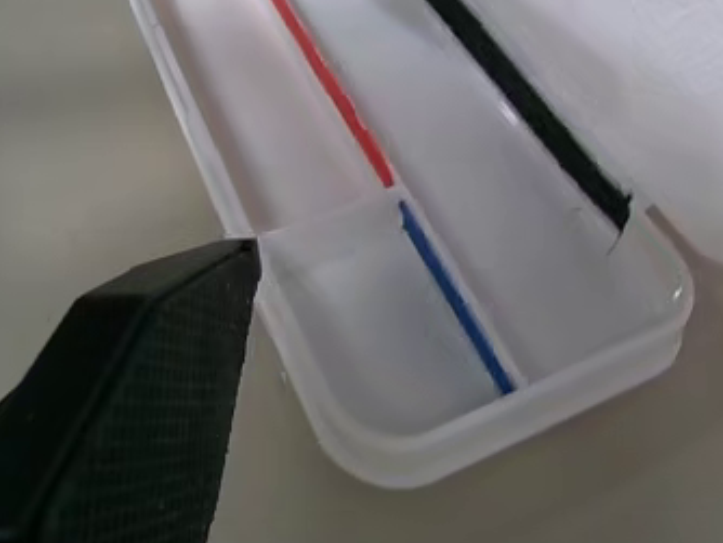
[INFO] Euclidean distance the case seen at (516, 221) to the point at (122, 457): 160 mm
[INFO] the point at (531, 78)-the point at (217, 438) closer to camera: The point at (217, 438)
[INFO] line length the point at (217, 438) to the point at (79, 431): 27 mm
